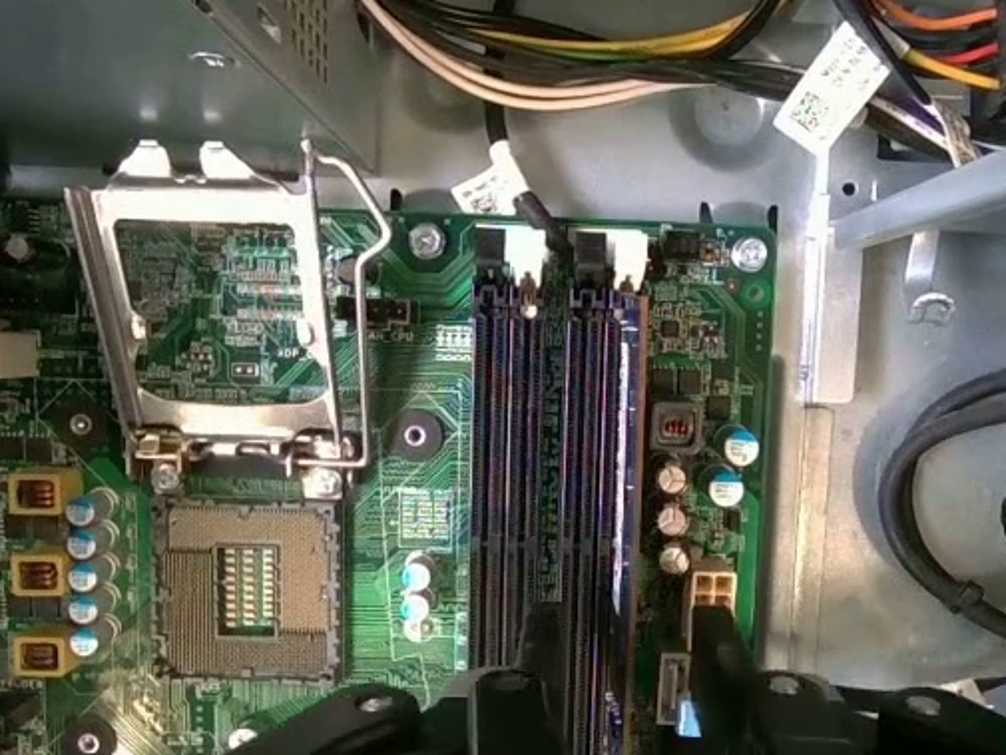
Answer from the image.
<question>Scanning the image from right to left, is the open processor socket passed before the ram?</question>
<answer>no</answer>
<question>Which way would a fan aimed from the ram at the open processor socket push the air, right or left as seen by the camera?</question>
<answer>left</answer>
